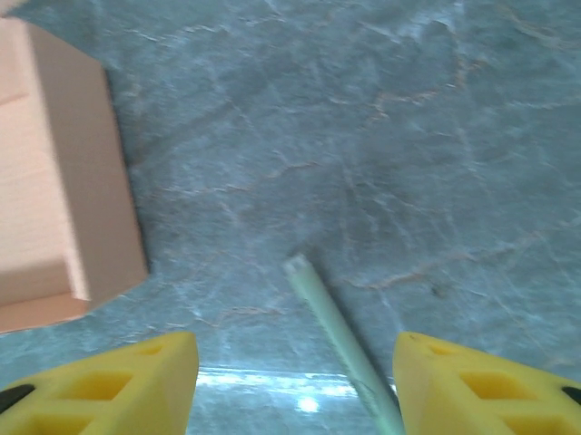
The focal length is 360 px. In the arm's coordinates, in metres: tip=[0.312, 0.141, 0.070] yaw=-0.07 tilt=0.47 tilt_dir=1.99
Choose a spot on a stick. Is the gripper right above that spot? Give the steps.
Stick: at (336, 340)
Going straight down, the gripper lands at: (325, 295)
Gap right in the image ≈ 0.004 m
Gap up in the image ≈ -0.020 m
Image right, in the arm's axes = (cos(yaw), sin(yaw)) = (cos(-0.07), sin(-0.07)) = (0.998, -0.070)
Image up, in the arm's axes = (-sin(yaw), cos(yaw)) = (0.070, 0.998)
Move = gap right × image right + gap up × image up = 0.004 × (0.998, -0.070) + (-0.020) × (0.070, 0.998) = (0.003, -0.020) m
Goal = tip + move = (0.312, 0.141) + (0.003, -0.020) = (0.315, 0.121) m
Distance to move = √(0.003² + (-0.020)²) = 0.02022 m
Lined up (within 0.02 m)? 0.02022 ≥ 0.02, so no
